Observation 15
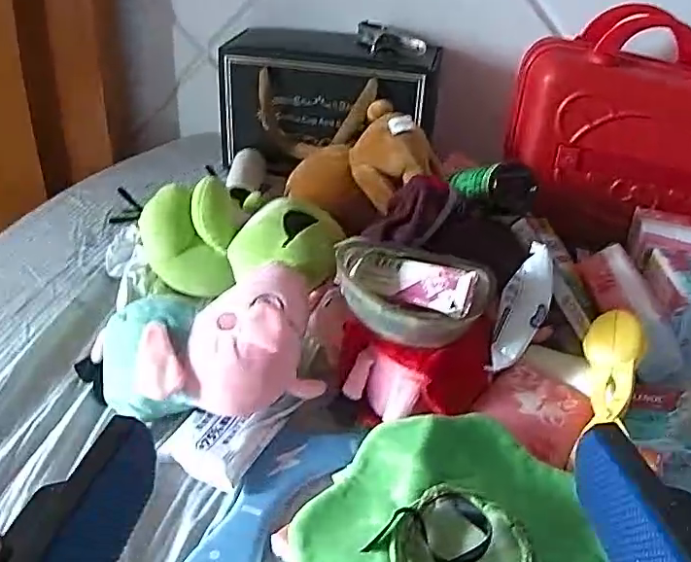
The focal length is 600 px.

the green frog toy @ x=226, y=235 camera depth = 52.7 cm.
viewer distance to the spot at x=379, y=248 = 40.8 cm.
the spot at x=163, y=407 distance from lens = 43.8 cm.
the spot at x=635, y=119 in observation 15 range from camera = 57.1 cm.
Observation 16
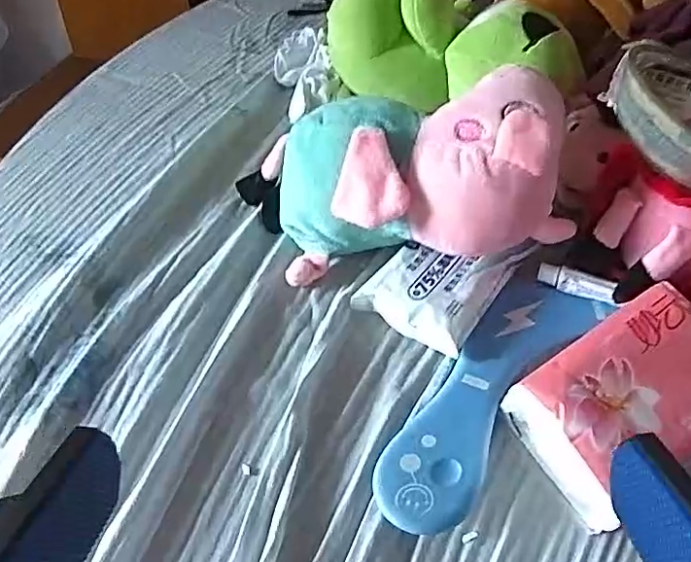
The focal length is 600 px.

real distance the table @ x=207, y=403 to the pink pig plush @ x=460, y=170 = 18.5 cm.
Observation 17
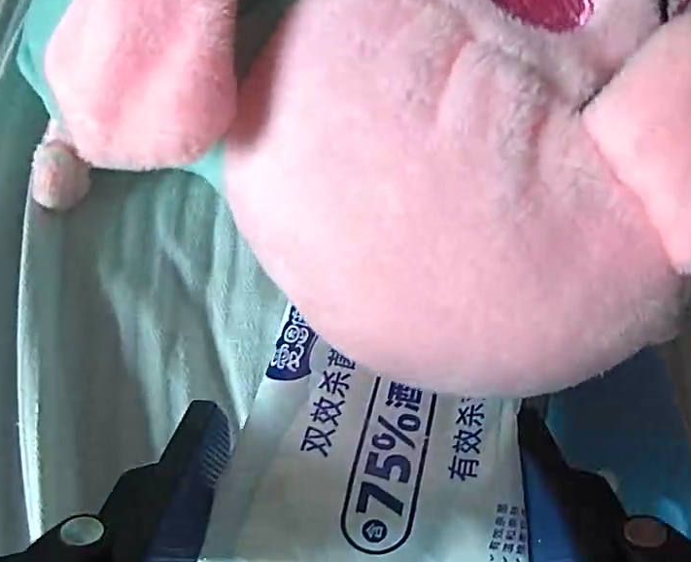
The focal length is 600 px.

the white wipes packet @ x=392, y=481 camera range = 10.6 cm.
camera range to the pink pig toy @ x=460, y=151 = 6.7 cm.
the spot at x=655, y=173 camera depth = 6.5 cm.
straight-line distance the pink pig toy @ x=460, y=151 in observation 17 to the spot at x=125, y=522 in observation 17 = 6.9 cm.
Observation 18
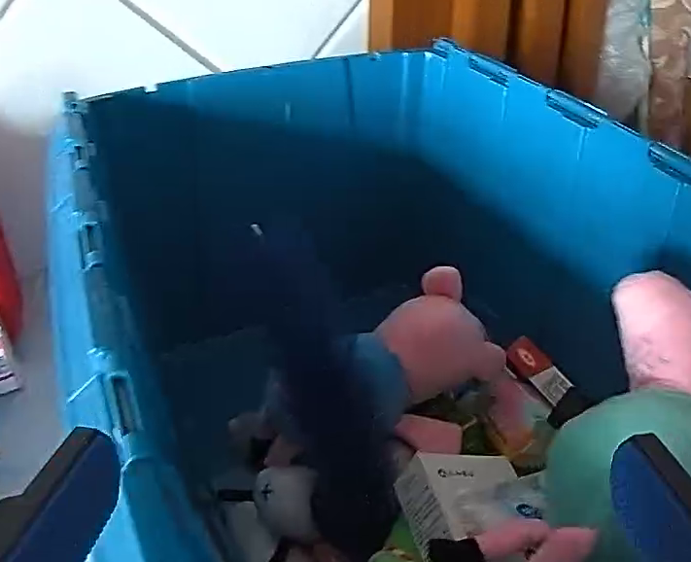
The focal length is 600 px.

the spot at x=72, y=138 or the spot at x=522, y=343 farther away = The spot at x=522, y=343.
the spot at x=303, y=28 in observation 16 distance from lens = 53.6 cm.
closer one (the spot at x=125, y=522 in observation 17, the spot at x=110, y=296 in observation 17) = The spot at x=125, y=522 in observation 17.
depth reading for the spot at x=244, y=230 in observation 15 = 51.8 cm.
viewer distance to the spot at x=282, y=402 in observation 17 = 11.3 cm.
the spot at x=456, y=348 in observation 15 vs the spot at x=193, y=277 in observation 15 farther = The spot at x=193, y=277 in observation 15.
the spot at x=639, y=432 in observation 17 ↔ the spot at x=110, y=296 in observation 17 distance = 13.9 cm.
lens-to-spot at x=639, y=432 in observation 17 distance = 13.6 cm.
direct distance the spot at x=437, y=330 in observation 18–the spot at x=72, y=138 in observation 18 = 29.9 cm.
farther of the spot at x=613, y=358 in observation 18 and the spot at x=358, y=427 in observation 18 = The spot at x=613, y=358 in observation 18.
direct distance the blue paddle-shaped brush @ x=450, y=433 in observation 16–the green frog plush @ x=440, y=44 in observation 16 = 26.8 cm.
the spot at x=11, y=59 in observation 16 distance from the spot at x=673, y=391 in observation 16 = 139.3 cm.
